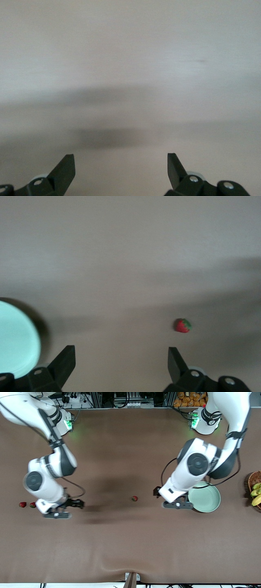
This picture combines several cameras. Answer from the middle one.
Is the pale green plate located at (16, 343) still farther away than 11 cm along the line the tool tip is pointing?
yes
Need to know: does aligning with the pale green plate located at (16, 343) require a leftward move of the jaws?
yes
